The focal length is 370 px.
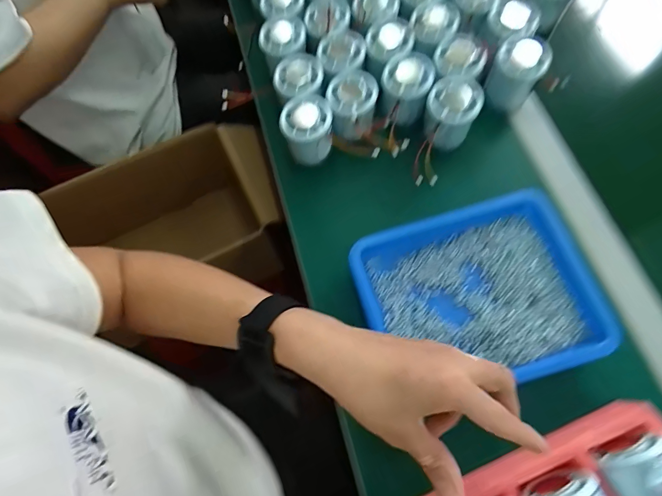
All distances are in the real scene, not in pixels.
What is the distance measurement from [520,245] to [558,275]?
0.152 ft

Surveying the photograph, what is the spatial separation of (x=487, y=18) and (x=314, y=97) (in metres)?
0.233

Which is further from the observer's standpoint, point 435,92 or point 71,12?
point 71,12

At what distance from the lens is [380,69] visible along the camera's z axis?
42.7 cm

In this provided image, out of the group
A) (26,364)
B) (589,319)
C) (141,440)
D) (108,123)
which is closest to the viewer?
(26,364)

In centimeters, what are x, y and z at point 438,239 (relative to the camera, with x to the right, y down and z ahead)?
(11.7, -1.0, 40.6)

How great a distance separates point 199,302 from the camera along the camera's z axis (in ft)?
0.993

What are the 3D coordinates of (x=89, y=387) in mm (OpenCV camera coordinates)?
(-145, 84, 224)

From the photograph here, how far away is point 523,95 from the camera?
1.444 feet

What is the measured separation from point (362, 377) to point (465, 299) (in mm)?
187

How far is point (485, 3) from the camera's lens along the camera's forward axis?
0.450 metres

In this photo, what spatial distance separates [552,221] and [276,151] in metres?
0.325

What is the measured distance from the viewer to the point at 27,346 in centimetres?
20.2

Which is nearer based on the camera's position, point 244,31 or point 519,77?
point 519,77

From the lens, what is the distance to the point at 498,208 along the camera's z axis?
0.397 metres

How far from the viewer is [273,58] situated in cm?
44.4

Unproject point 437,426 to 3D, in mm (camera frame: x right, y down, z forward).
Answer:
(83, 139, 289)

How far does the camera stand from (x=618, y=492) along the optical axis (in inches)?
11.03

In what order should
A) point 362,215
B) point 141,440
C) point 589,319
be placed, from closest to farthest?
1. point 141,440
2. point 589,319
3. point 362,215

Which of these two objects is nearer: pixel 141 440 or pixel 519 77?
pixel 141 440

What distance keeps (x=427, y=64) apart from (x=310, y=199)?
20.6cm

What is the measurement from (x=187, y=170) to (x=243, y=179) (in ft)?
0.335

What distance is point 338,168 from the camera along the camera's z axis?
1.485ft
